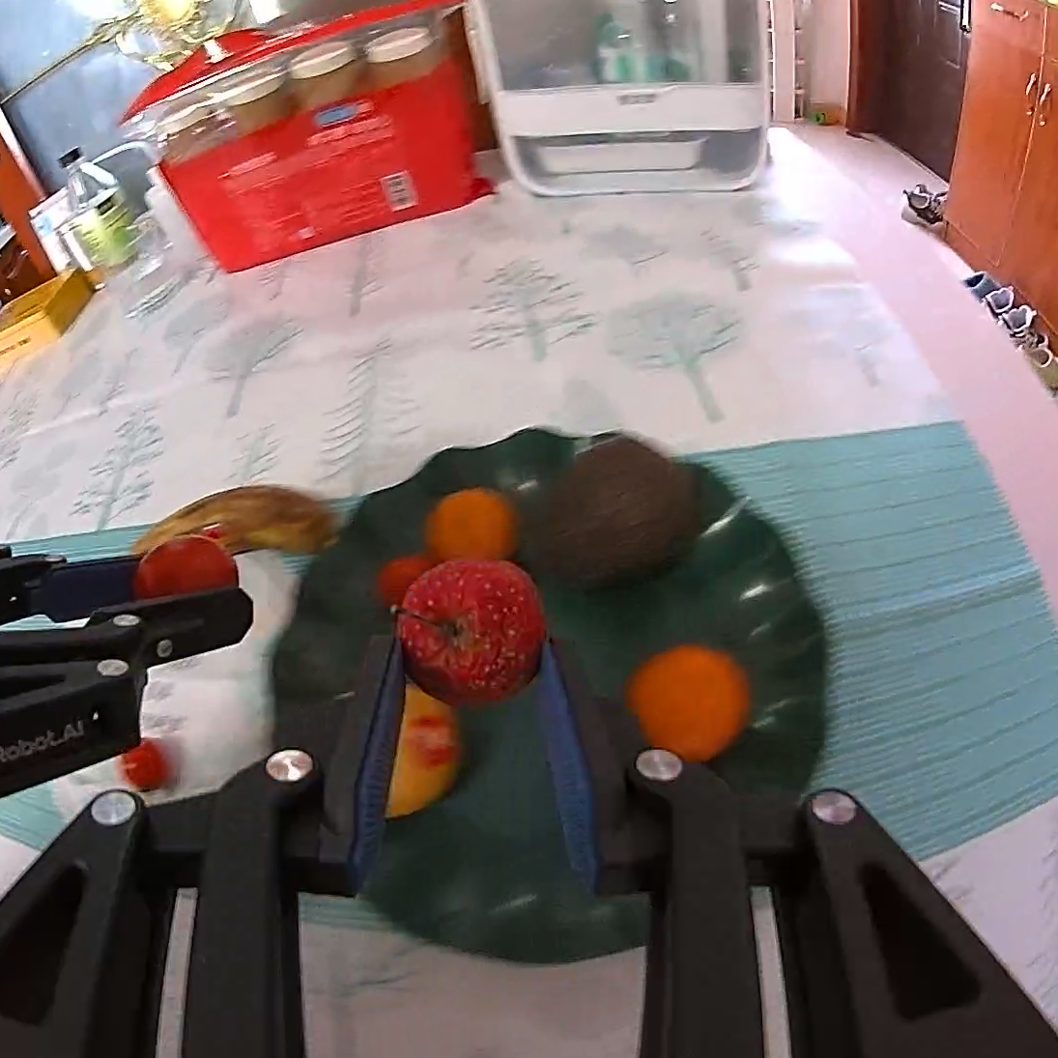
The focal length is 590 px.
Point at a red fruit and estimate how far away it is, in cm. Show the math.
Location: (471, 620)
Edges: (456, 561), (487, 701)
Size in the image = sqrt((487 - 456)^2 + (701 - 561)^2) = 143 px
Physical size: about 3.1 cm
Distance from the camera = focal length * physical size / size in the image = 590 * 3.1 / 143 = 12.8 cm
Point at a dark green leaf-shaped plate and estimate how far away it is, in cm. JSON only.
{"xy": [471, 873], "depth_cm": 19.4}
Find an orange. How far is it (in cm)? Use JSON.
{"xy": [691, 703], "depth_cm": 19.4}
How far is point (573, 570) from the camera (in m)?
0.242
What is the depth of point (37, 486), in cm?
42.4
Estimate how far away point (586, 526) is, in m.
0.235
